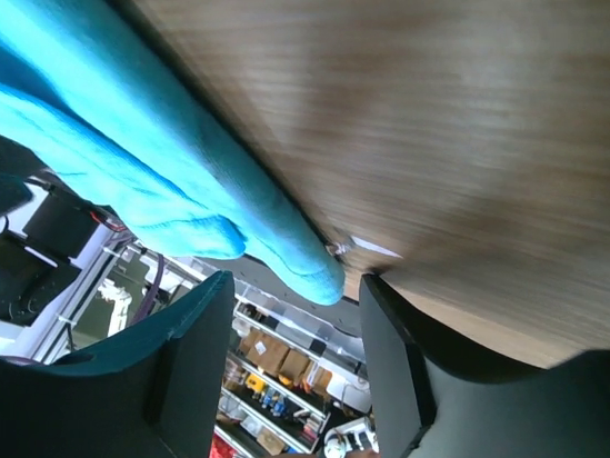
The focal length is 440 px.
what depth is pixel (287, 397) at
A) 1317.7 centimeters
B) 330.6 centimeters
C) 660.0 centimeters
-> B
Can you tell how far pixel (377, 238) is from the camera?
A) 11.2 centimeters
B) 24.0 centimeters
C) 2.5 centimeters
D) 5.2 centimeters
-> A
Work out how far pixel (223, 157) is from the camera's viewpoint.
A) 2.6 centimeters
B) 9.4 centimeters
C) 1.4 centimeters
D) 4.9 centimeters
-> B
